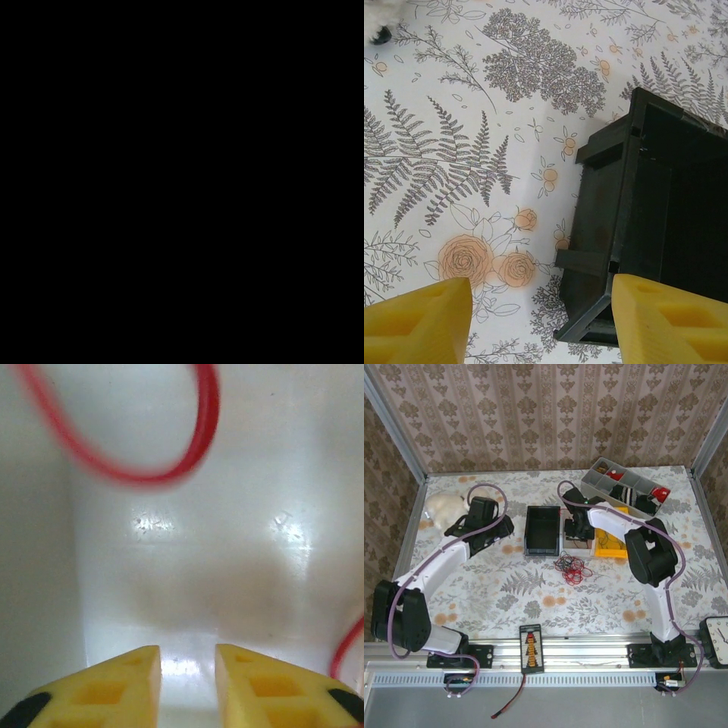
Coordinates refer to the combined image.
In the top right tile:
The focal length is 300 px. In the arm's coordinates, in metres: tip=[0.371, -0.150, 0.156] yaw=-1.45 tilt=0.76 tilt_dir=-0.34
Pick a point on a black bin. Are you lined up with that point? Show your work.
Black bin: pixel (598, 211)
Going straight down, the gripper lands at: (468, 266)
Error right in the picture ≈ 0.082 m
Error up in the picture ≈ 0.036 m
Picture right, in the arm's axes = (cos(yaw), sin(yaw)) = (cos(-1.45), sin(-1.45)) = (0.121, -0.993)
Picture up, in the arm's axes = (-sin(yaw), cos(yaw)) = (0.993, 0.121)
Move = error right × picture right + error up × picture up = 0.082 × (0.121, -0.993) + 0.036 × (0.993, 0.121) = (0.046, -0.077) m
Goal = tip + move = (0.371, -0.150) + (0.046, -0.077) = (0.417, -0.227) m
Length of the move = √(0.046² + (-0.077)²) = 0.090 m
Lined up (within 0.02 m)? 0.090 ≥ 0.02, so no
